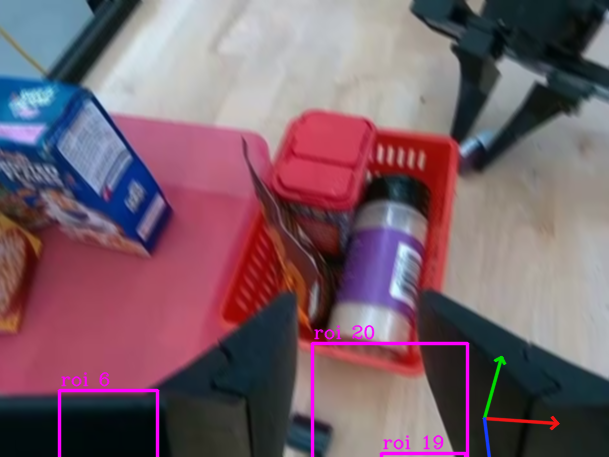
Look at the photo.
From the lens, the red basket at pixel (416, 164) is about 28.1 cm away.
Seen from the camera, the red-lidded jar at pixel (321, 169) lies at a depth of 23.2 cm.
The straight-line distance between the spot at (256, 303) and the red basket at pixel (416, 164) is 13.9 cm.
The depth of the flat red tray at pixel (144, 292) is 30.2 cm.
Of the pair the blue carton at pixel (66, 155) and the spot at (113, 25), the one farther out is the spot at (113, 25).
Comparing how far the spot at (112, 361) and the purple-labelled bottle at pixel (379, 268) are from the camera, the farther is the spot at (112, 361).
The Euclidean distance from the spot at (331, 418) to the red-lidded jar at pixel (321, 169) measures 14.6 cm.
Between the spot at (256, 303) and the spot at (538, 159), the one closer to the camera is the spot at (256, 303).
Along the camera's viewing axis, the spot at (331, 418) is 24.7 cm out.
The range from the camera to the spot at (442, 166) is 27.1 cm.
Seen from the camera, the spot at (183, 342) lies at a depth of 28.0 cm.
